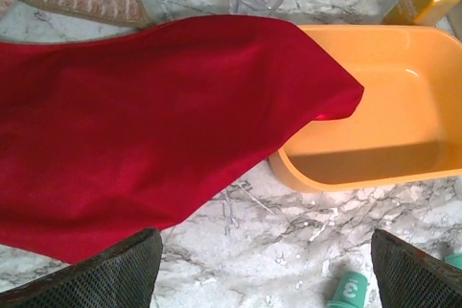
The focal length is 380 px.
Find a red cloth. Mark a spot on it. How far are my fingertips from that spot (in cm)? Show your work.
Where the fingertips would meet: pixel (252, 236), depth: about 15.0 cm
Red cloth: pixel (97, 141), depth: about 32.3 cm
Forward = object depth - fingertip depth = 32.3 - 15.0 = 17.3 cm
Right of the fingertips: about -14.1 cm
Down from the fingertips: about -6.1 cm
Total distance = sqrt(forward^2 + right^2 + down^2) = sqrt(17.3^2 + (-14.1)^2 + (-6.1)^2) = 23.1 cm
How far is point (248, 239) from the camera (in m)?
0.364
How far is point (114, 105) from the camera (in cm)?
32.7
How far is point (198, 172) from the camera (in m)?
0.325
